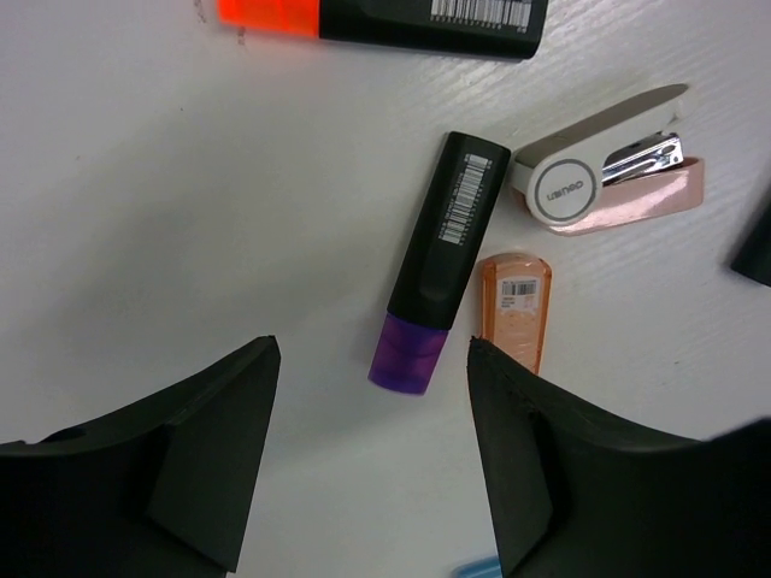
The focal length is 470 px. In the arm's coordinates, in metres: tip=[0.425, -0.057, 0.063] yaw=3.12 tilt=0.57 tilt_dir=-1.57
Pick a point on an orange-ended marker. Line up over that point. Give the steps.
Orange-ended marker: pixel (499, 29)
Going straight down, the gripper lands at: (374, 298)
Offset right in the image: about 0.043 m
Offset up in the image: about 0.097 m
Image right, in the arm's axes = (cos(yaw), sin(yaw)) = (cos(3.12), sin(3.12)) = (-1.000, 0.022)
Image up, in the arm's axes = (-sin(yaw), cos(yaw)) = (-0.022, -1.000)
Move = offset right * image right + offset up * image up = 0.043 * (-1.000, 0.022) + 0.097 * (-0.022, -1.000) = (-0.045, -0.096) m
Target = tip + move = (0.425, -0.057) + (-0.045, -0.096) = (0.380, -0.153) m
Length of the move = sqrt((-0.045)^2 + (-0.096)^2) = 0.106 m
Lined up before the move (within 0.02 m)? 0.106 >= 0.02, so no
